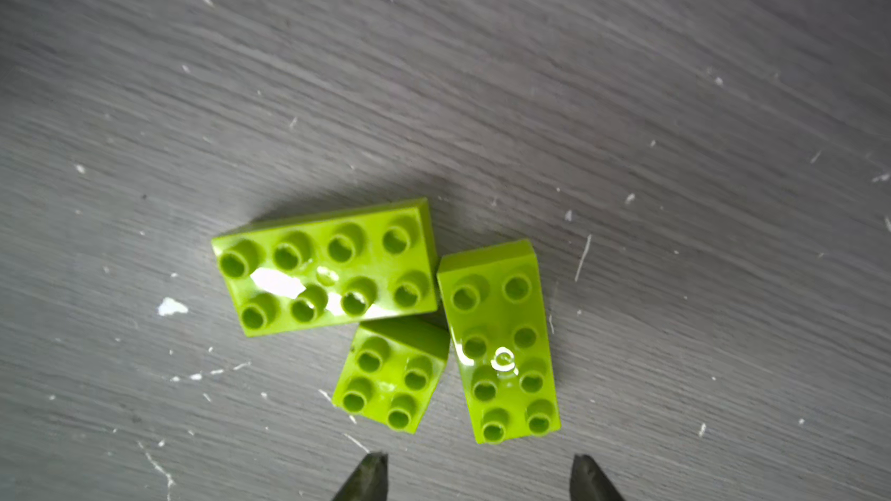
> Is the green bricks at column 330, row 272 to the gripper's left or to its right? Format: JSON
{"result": "left"}
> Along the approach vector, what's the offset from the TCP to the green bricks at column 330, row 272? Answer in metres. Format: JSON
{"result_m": 0.034}
